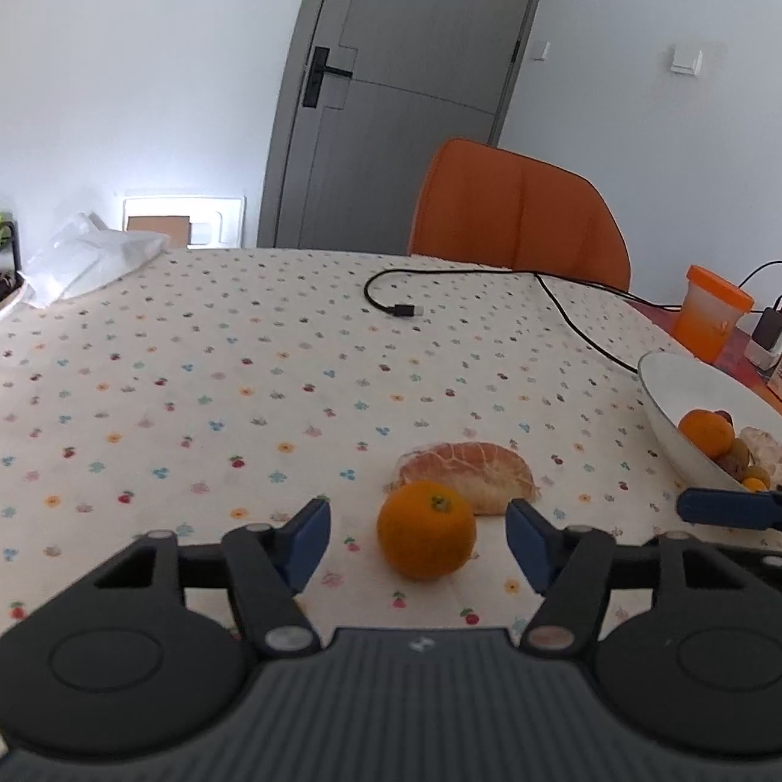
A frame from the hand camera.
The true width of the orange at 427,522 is 3.7 centimetres.
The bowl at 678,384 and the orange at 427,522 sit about 30.4 centimetres from each other.
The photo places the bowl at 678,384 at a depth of 35.2 centimetres.
